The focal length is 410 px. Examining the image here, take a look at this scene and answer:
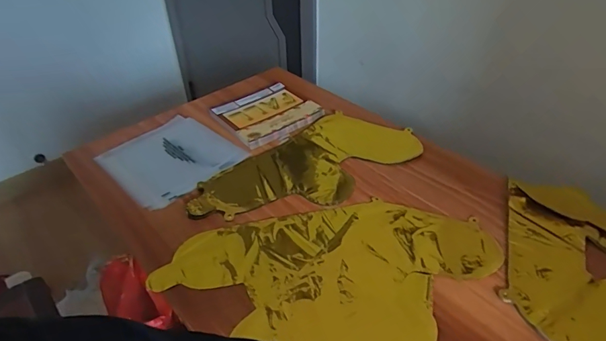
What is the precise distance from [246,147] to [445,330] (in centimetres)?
47.7

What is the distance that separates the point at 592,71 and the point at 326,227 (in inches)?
28.86

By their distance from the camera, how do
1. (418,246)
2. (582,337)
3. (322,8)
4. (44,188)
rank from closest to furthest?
(582,337), (418,246), (322,8), (44,188)

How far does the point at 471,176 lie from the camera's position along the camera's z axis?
72.1 centimetres

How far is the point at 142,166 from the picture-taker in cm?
77.8

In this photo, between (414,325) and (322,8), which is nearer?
(414,325)

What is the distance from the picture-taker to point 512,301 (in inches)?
20.61

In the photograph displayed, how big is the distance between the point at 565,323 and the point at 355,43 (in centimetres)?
106.7

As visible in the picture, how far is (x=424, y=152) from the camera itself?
0.77m

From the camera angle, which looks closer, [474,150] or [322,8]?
[474,150]

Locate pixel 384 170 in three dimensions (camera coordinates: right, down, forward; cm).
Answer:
(15.1, -0.1, 75.1)

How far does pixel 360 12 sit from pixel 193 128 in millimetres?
754

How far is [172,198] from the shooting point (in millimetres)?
700

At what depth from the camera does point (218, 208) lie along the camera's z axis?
0.66 m

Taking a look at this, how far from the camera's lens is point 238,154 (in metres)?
0.78

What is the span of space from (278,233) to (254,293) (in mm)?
110

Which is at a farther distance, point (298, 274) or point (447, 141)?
point (447, 141)

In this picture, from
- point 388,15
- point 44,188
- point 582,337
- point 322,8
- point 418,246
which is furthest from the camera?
point 44,188

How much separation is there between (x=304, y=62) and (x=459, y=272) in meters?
0.97

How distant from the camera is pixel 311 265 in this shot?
1.888 feet

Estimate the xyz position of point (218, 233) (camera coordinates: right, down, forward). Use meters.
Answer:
(-0.132, 0.098, 0.627)

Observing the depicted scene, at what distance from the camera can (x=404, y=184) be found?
716 millimetres

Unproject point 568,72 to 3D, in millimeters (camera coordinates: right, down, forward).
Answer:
(599, -220, 913)
